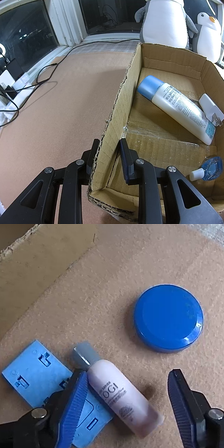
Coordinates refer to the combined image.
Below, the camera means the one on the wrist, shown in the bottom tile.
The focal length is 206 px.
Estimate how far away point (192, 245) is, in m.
0.18
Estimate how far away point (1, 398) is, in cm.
12.8
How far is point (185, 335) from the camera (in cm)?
13.6
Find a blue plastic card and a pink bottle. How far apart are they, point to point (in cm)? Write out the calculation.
Blue plastic card: at (35, 373), depth ≈ 12.7 cm
Pink bottle: at (120, 394), depth ≈ 11.5 cm
Offset in the image plane ≈ 5.9 cm
Depth offset = 12.7 - 11.5 = 1.2 cm
Distance = sqrt(offset in the image plane^2 + depth offset^2) = sqrt(5.9^2 + 1.2^2) = 6.0 cm
